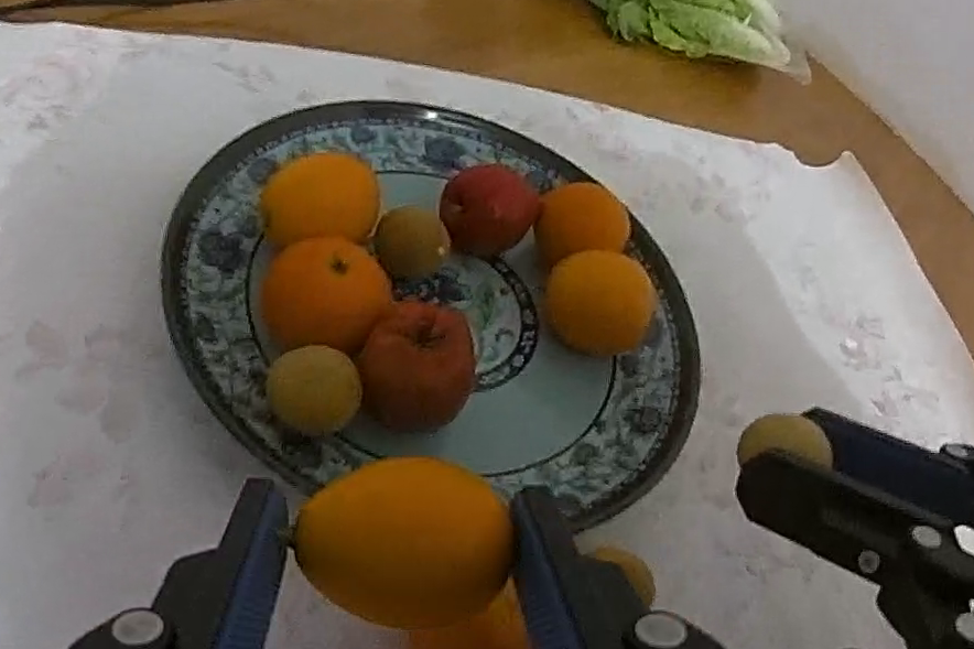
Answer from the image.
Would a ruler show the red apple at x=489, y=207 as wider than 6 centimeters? nope
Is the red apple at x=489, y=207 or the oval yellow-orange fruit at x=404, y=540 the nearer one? oval yellow-orange fruit
